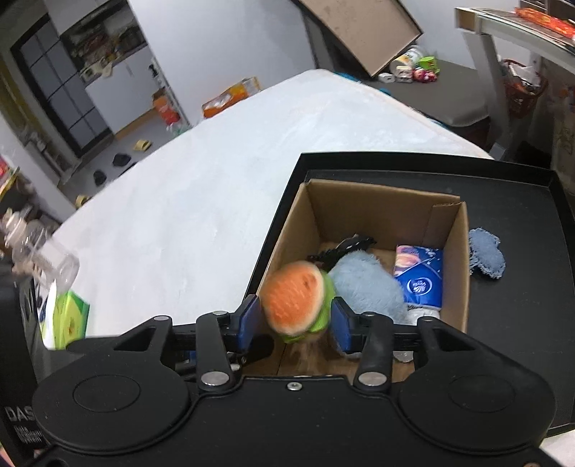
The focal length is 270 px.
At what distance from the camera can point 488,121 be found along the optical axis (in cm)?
48.2

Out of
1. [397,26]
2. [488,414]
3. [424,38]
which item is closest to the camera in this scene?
[488,414]

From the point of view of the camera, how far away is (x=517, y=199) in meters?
0.282

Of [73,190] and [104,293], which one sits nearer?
[104,293]

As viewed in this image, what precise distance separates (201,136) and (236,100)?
86.2 cm

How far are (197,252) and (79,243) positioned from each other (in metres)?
0.420

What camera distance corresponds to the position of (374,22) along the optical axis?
60.1 centimetres

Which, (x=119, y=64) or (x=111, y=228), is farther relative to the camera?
(x=119, y=64)

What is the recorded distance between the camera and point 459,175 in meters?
0.332

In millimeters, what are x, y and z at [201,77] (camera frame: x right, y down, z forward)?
(-543, -934, 1295)

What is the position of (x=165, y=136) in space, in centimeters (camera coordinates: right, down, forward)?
(-98.4, -76.8, 176.2)

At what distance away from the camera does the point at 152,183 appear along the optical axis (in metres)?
0.553

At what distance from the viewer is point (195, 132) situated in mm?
644

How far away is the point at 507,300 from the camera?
0.223 m

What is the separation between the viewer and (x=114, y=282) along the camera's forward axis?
0.397 m

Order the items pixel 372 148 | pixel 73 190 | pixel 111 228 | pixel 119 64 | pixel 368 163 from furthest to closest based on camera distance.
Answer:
pixel 73 190, pixel 119 64, pixel 111 228, pixel 372 148, pixel 368 163

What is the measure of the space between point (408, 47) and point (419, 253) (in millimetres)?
792

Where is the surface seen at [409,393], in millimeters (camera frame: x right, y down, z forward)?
(26, 35, 49)

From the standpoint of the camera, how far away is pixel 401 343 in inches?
3.40

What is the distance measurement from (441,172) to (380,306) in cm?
25.8

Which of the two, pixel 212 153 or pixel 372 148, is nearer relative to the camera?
pixel 372 148

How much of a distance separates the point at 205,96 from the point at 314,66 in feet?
2.464

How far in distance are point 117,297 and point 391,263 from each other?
16.64 inches
